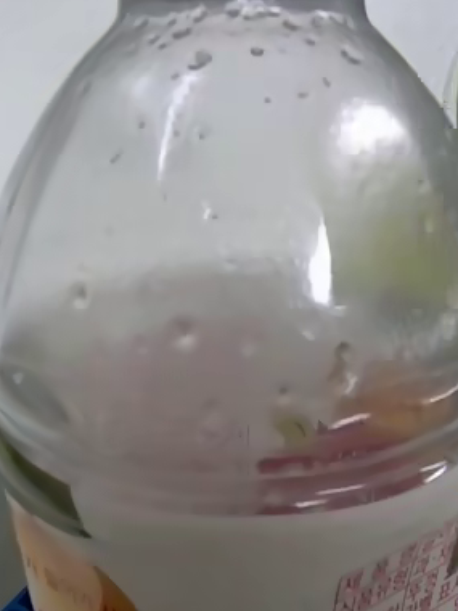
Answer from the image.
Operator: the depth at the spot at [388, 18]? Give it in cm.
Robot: 63 cm
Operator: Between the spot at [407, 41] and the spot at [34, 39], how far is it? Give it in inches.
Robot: 13 in
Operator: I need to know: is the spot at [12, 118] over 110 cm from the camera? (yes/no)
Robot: no
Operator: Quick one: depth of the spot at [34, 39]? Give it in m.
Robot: 0.53 m
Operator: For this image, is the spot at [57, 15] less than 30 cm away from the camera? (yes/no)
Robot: no
